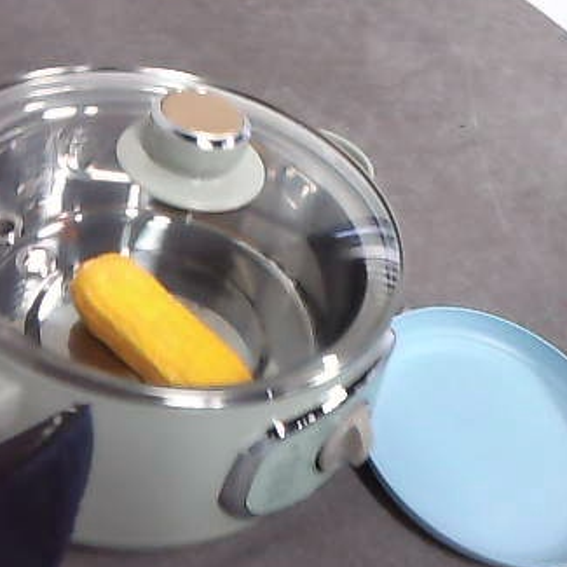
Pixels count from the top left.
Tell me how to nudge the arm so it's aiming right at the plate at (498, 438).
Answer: 0.091 m right; 0.221 m down
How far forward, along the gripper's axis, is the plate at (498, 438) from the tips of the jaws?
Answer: about 0.340 m
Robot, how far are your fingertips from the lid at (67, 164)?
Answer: about 0.345 m
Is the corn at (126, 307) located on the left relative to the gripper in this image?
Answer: yes
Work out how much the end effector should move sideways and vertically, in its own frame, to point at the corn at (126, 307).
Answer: 0.123 m left; 0.093 m down
